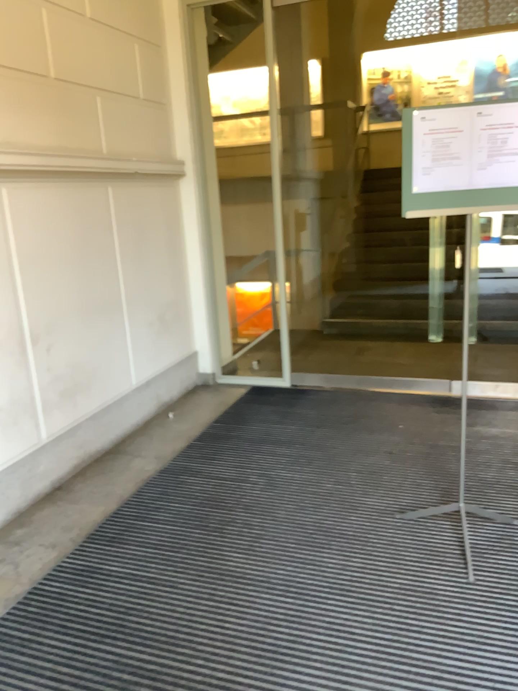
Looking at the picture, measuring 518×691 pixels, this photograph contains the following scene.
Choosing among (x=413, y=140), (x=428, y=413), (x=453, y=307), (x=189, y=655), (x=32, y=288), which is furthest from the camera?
(x=453, y=307)

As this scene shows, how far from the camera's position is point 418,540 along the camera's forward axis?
2570mm

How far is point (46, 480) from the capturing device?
124 inches

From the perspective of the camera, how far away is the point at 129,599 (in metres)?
2.29

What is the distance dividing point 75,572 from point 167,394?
2096 mm

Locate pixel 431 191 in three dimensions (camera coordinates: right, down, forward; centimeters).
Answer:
(66, -56, 221)

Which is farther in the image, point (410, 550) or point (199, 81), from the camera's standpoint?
point (199, 81)

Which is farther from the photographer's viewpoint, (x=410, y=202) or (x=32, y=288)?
(x=32, y=288)

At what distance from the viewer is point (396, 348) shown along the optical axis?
4.72m

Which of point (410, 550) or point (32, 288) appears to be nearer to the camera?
point (410, 550)

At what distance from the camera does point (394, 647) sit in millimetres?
1983

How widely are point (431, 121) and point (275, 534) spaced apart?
1879 mm

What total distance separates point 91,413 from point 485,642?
98.4 inches

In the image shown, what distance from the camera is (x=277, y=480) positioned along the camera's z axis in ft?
10.4

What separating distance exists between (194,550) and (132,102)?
2.92m

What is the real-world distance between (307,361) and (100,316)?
1939mm

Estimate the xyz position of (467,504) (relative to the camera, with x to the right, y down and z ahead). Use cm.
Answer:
(103, 83, 286)

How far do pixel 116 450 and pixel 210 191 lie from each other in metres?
2.22

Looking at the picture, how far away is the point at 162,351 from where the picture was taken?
14.6ft

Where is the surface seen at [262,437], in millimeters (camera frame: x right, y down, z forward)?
(25, 647, 3768)

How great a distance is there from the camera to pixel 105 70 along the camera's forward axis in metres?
3.61

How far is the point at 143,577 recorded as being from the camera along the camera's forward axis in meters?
2.42

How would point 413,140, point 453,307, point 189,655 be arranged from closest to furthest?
1. point 189,655
2. point 413,140
3. point 453,307
